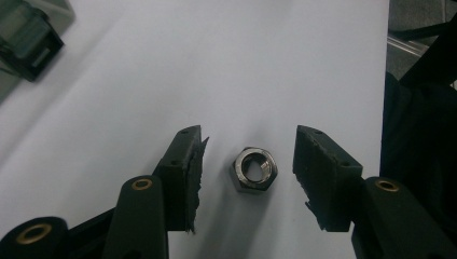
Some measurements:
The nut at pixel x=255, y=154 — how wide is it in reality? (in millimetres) The span of the nut at pixel x=255, y=154 from edge to edge is 20 mm.
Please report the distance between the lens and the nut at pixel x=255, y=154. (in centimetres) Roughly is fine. The camera is separated from the nut at pixel x=255, y=154 by 12 cm.
